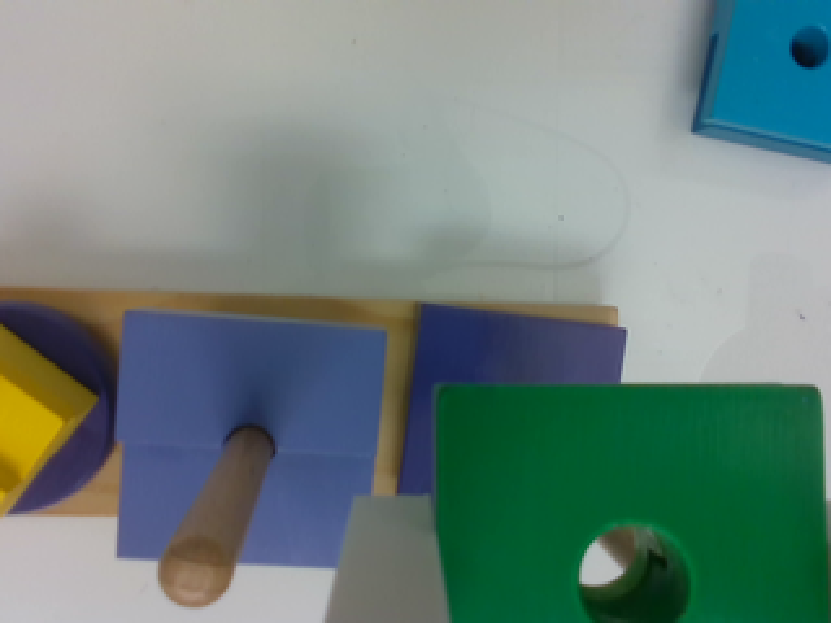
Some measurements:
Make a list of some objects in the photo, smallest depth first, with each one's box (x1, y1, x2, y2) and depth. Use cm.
blue-purple rectangular block: [117, 312, 387, 568], 23.5 cm
yellow block: [0, 324, 96, 517], 25.0 cm
purple round block: [0, 301, 114, 514], 28.0 cm
blue-purple rectangular block: [397, 304, 626, 496], 29.6 cm
wooden peg board: [0, 288, 618, 517], 30.1 cm
blue block with hole: [693, 0, 831, 161], 31.5 cm

